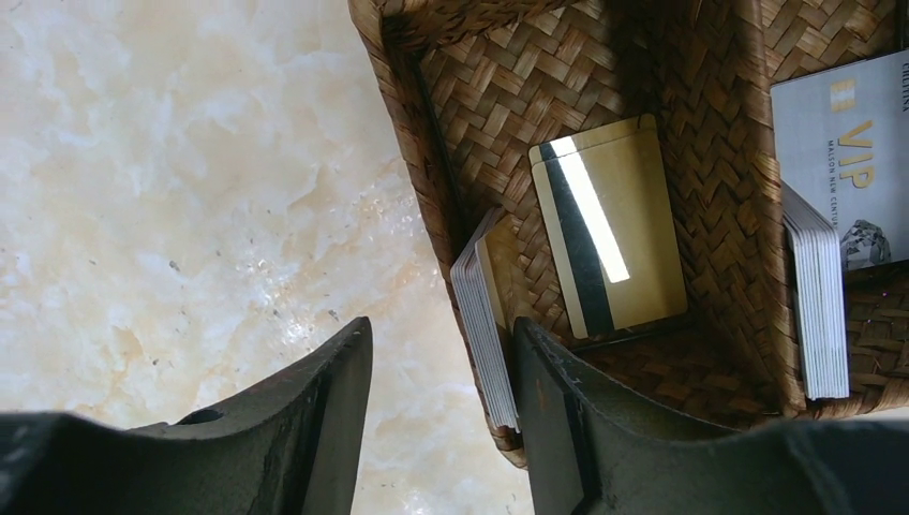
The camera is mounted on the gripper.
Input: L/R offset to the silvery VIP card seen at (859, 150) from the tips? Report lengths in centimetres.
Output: right by 16.3
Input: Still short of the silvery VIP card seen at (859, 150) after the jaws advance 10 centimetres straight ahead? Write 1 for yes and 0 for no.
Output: 0
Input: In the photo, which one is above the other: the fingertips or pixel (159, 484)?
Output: the fingertips
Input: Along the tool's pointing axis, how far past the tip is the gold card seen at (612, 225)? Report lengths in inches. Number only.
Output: 2.3
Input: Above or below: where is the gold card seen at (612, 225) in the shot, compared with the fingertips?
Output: above
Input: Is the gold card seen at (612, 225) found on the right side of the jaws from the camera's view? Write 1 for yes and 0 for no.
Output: 1
